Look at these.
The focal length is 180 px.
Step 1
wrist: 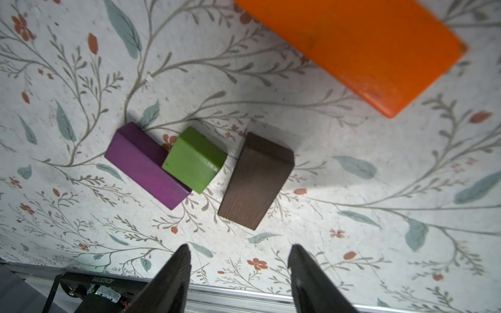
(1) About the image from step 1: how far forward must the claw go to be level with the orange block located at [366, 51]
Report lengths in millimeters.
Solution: around 11 mm
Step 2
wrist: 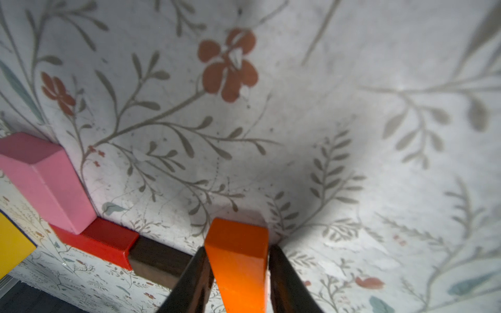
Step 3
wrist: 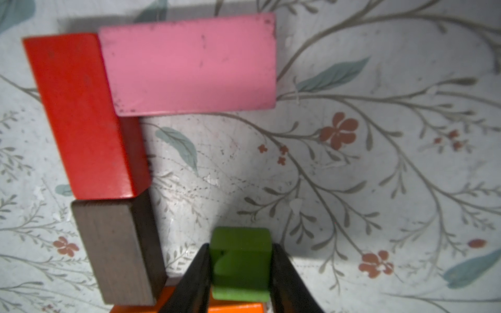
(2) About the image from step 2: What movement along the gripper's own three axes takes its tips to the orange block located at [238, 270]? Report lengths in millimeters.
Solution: left by 3 mm, down by 1 mm and back by 8 mm
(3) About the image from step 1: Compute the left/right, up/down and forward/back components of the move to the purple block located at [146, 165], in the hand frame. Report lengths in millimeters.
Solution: left by 65 mm, up by 29 mm and forward by 37 mm
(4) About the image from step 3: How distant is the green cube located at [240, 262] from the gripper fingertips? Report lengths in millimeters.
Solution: around 14 mm
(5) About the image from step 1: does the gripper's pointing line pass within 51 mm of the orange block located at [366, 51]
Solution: no
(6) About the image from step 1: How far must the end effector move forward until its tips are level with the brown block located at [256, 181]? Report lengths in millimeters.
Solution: around 24 mm
